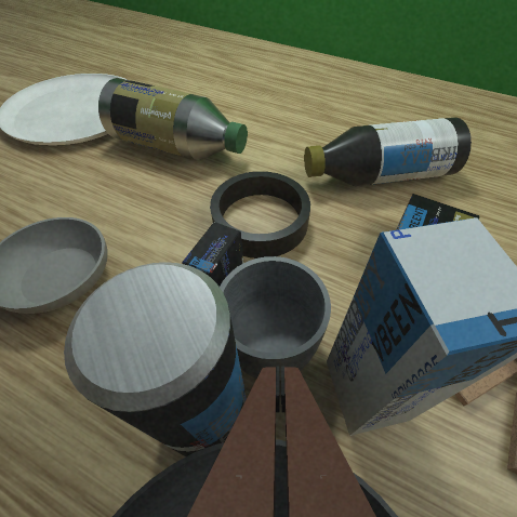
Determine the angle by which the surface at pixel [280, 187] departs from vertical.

1 degree

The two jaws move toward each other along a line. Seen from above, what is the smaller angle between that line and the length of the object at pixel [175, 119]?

21 degrees

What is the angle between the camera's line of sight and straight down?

37 degrees

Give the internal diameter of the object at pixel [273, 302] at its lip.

6.5 centimetres

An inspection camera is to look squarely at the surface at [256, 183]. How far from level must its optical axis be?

0 degrees

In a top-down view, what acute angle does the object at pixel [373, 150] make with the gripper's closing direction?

12 degrees

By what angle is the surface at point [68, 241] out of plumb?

50 degrees

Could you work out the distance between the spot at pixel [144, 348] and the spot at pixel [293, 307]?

16.3 centimetres

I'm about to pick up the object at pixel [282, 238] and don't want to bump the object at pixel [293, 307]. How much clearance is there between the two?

4.0 centimetres

